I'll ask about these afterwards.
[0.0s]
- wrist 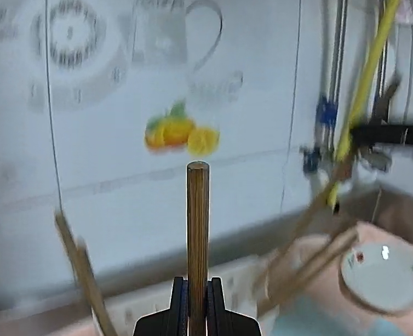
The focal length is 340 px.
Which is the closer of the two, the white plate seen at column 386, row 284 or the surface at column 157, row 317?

Weighing the white plate seen at column 386, row 284 against the surface at column 157, row 317 for camera distance, the nearer is the surface at column 157, row 317.

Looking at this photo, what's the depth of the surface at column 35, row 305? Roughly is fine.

The surface at column 35, row 305 is at a depth of 12 inches.

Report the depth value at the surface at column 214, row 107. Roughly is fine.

The distance from the camera to the surface at column 214, row 107 is 16 inches.

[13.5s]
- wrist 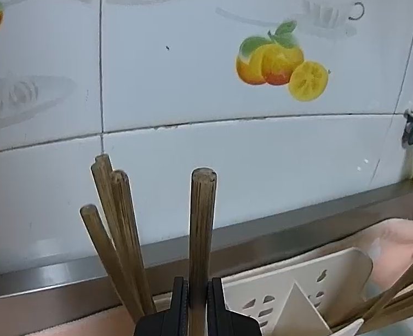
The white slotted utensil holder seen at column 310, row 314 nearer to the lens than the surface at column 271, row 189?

yep

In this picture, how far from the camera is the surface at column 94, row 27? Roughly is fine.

From where the picture was taken, the surface at column 94, row 27 is about 7 inches away.

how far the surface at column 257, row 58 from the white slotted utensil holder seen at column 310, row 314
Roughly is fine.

Measured point to point, the surface at column 257, row 58 and the white slotted utensil holder seen at column 310, row 314 are 8 inches apart.

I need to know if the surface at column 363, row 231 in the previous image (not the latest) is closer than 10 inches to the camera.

nope

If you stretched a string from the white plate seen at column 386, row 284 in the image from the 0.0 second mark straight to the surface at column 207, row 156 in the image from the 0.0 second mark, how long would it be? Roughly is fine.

The straight-line distance between the white plate seen at column 386, row 284 in the image from the 0.0 second mark and the surface at column 207, row 156 in the image from the 0.0 second mark is 16 inches.

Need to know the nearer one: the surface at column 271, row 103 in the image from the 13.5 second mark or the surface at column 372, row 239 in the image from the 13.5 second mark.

Checking the surface at column 271, row 103 in the image from the 13.5 second mark against the surface at column 372, row 239 in the image from the 13.5 second mark, the one with less depth is the surface at column 271, row 103 in the image from the 13.5 second mark.

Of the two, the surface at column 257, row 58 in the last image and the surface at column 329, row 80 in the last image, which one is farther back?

Of the surface at column 257, row 58 in the last image and the surface at column 329, row 80 in the last image, the camera is farther from the surface at column 329, row 80 in the last image.

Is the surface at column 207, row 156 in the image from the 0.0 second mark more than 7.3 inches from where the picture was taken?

yep

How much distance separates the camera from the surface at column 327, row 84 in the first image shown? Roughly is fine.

The scene depth at the surface at column 327, row 84 in the first image shown is 20 inches.

